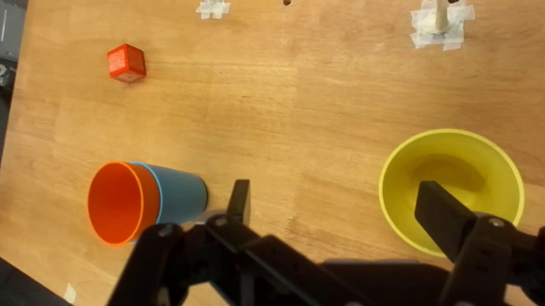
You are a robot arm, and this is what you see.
Question: With the camera looking straight north, which compass direction, west or east, leads from the orange cup at pixel (124, 200) toward the yellow cup at pixel (449, 156)?
Answer: east

Question: If this image were a map with north pointing down, which of the small red block at pixel (125, 56) or the yellow cup at pixel (449, 156) would lie further north?
Answer: the yellow cup

Question: Someone sharing the camera's viewpoint is told to glance toward the orange cup at pixel (124, 200). With 12 o'clock straight ahead, should they glance nearer 3 o'clock or 9 o'clock?
Answer: 9 o'clock

Question: Compared with the small red block at pixel (125, 56), does the yellow cup at pixel (449, 156) need the focus ring turned more toward minimum focus?
Answer: yes

Question: With x growing to the right, is centre_x minus the yellow cup at pixel (449, 156)'s x greater than zero?
Answer: no

